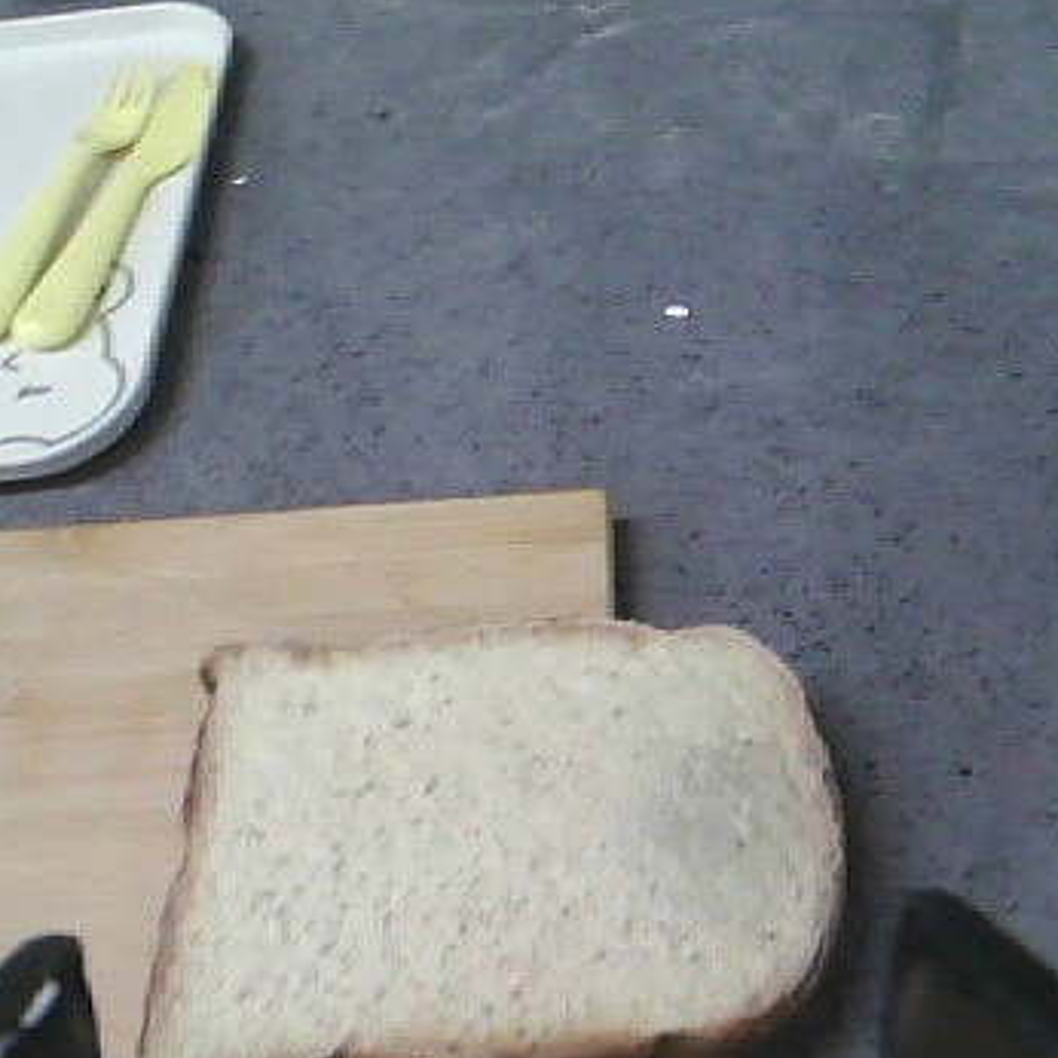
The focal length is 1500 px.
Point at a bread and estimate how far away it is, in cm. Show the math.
Pixel: (506, 866)
Edges: (168, 896), (839, 843)
Size in the image = sqrt((839 - 168)^2 + (896 - 843)^2) = 673 px
True size: about 13.7 cm
Distance = focal length * true size / size in the image = 1500 * 13.7 / 673 = 30.5 cm
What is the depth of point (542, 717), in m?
0.328
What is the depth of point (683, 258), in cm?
48.1
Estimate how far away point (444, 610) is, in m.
0.375
